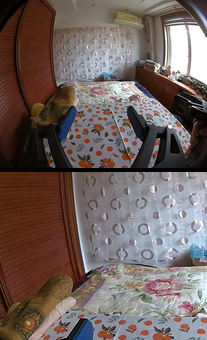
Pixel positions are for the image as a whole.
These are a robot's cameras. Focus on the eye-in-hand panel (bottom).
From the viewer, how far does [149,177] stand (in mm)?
1873

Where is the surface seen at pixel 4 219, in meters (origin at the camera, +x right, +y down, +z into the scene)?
(-0.541, -0.195, 0.862)

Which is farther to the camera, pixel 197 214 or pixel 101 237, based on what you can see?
pixel 101 237

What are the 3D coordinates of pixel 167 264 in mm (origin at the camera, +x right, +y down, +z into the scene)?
(741, 99, 2051)

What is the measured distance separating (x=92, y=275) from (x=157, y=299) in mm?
638

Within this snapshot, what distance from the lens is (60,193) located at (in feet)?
4.222

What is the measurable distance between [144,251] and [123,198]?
680 mm

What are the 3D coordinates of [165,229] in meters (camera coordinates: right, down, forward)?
(0.683, -0.304, 1.963)

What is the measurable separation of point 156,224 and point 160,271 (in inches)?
31.06

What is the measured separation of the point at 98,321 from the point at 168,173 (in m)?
1.826

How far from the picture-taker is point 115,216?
7.101 ft

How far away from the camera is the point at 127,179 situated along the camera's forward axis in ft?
6.462

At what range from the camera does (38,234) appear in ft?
3.640

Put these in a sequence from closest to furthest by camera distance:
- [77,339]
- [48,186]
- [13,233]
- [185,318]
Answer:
[77,339] < [185,318] < [13,233] < [48,186]

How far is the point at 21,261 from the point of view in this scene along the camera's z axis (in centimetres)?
96.9

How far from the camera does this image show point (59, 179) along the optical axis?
49.65 inches

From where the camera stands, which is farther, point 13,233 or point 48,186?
point 48,186

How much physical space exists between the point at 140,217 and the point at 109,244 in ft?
1.672

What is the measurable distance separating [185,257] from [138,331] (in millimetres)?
1769

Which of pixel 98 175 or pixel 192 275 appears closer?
pixel 192 275

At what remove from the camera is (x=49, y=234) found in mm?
1195

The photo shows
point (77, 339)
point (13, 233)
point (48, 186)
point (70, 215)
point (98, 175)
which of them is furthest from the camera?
point (98, 175)

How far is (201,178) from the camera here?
163.4 centimetres
